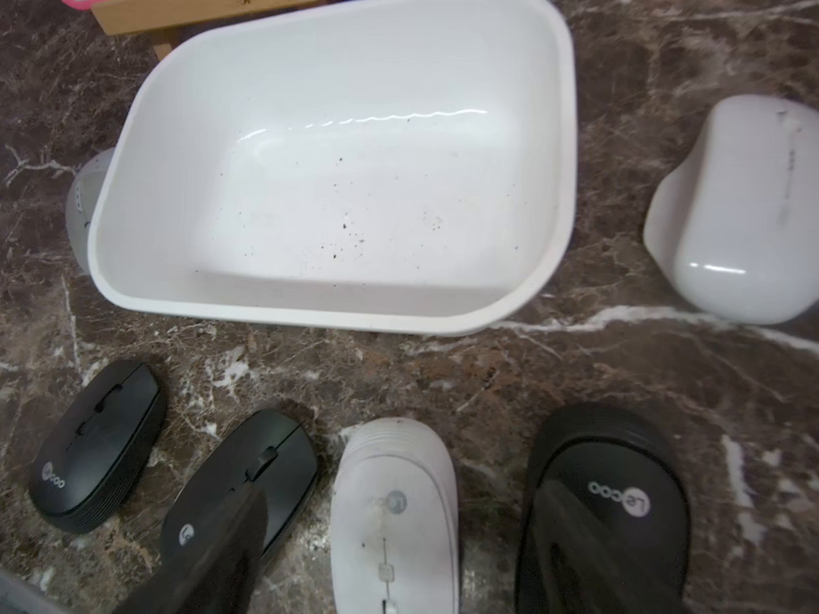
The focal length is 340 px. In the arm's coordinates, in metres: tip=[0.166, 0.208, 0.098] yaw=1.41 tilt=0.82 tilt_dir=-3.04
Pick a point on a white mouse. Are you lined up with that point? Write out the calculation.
White mouse: pixel (751, 216)
Going straight down, the gripper lands at: (433, 477)
Error right in the image ≈ 0.138 m
Error up in the image ≈ 0.099 m
Image right, in the arm's axes = (cos(yaw), sin(yaw)) = (cos(1.41), sin(1.41)) = (0.160, 0.987)
Image up, in the arm's axes = (-sin(yaw), cos(yaw)) = (-0.987, 0.160)
Move = error right × image right + error up × image up = 0.138 × (0.160, 0.987) + 0.099 × (-0.987, 0.160) = (-0.076, 0.152) m
Target = tip + move = (0.166, 0.208) + (-0.076, 0.152) = (0.090, 0.360) m
Distance to move = √((-0.076)² + 0.152²) = 0.170 m
Lined up (within 0.02 m)? 0.170 ≥ 0.02, so no
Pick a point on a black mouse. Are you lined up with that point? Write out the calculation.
Black mouse: pixel (266, 455)
Going straight down, the gripper lands at: (433, 477)
Error right in the image ≈ -0.089 m
Error up in the image ≈ 0.006 m
Image right, in the arm's axes = (cos(yaw), sin(yaw)) = (cos(1.41), sin(1.41)) = (0.160, 0.987)
Image up, in the arm's axes = (-sin(yaw), cos(yaw)) = (-0.987, 0.160)
Move = error right × image right + error up × image up = -0.089 × (0.160, 0.987) + 0.006 × (-0.987, 0.160) = (-0.020, -0.087) m
Target = tip + move = (0.166, 0.208) + (-0.020, -0.087) = (0.146, 0.121) m
Distance to move = √((-0.020)² + (-0.087)²) = 0.089 m
Lined up (within 0.02 m)? 0.089 ≥ 0.02, so no
